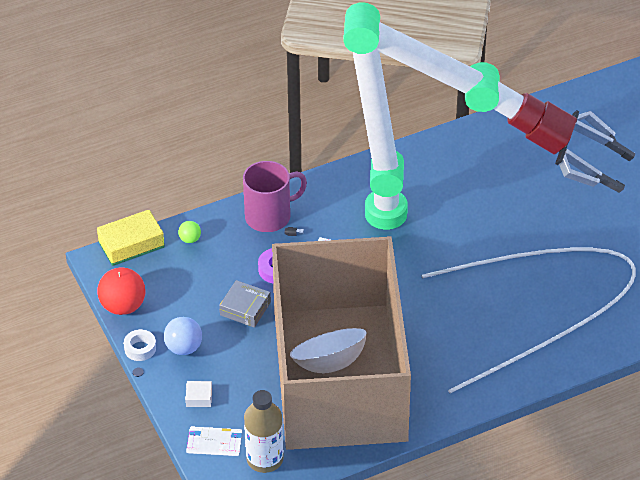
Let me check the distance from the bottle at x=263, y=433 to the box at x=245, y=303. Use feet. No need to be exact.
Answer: 1 ft
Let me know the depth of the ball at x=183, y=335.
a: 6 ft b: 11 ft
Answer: b
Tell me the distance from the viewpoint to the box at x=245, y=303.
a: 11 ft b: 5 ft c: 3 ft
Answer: a
